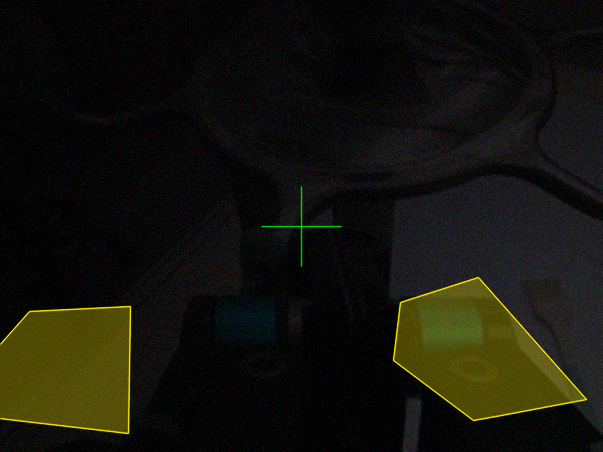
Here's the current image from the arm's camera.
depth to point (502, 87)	0.13 m.
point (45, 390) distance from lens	1.22 m.
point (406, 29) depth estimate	0.13 m.
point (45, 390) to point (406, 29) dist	1.31 m.
